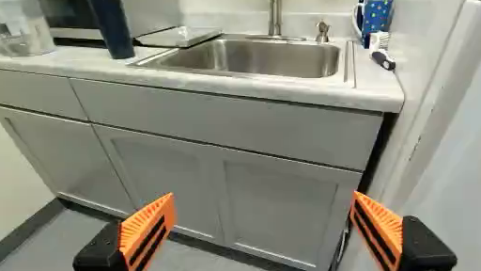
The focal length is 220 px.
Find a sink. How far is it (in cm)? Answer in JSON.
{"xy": [256, 57], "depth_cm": 94.7}
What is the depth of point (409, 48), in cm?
48.5
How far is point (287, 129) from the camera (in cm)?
56.8
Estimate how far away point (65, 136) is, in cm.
88.2
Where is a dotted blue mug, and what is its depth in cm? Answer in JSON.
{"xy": [377, 16], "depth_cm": 74.4}
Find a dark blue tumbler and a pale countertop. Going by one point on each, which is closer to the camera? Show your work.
Dark blue tumbler: pixel (114, 26), depth: about 64.8 cm
Pale countertop: pixel (74, 58), depth: about 71.5 cm
Comparison: 64.8 < 71.5
Closer: dark blue tumbler
